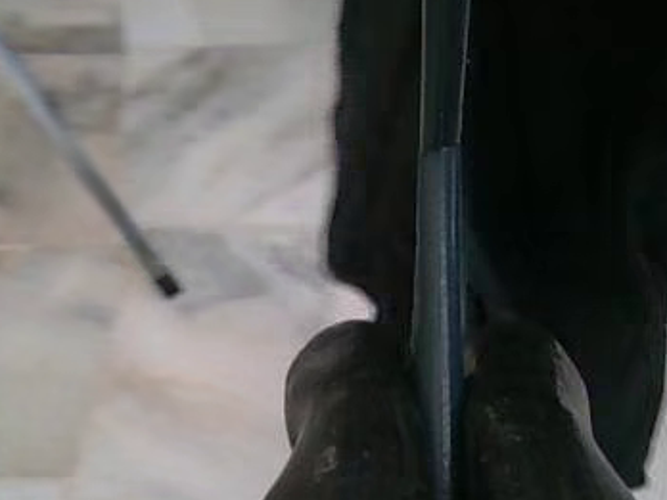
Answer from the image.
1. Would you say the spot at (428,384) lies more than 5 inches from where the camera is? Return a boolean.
false
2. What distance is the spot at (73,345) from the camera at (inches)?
38.0
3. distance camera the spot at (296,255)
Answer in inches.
38.4
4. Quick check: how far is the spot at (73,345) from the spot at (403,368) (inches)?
37.4
